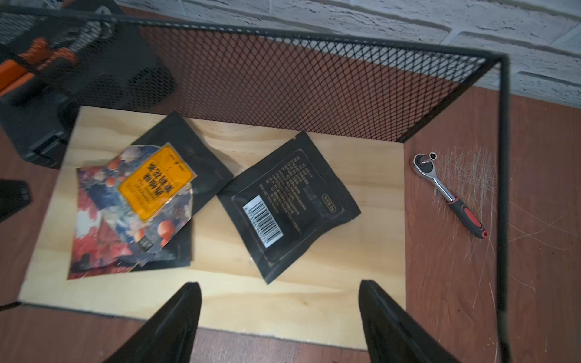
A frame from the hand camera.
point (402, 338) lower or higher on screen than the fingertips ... Lower
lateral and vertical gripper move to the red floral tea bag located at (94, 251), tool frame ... Left 5.6 inches, down 1.0 inches
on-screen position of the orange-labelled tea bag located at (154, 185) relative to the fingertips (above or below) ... Above
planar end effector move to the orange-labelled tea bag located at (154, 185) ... Left 3.9 inches, up 0.5 inches
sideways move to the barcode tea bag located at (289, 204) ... Right 0.2 inches
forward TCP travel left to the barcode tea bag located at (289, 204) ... 2.9 inches
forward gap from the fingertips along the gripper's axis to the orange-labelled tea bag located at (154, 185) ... 3.0 inches
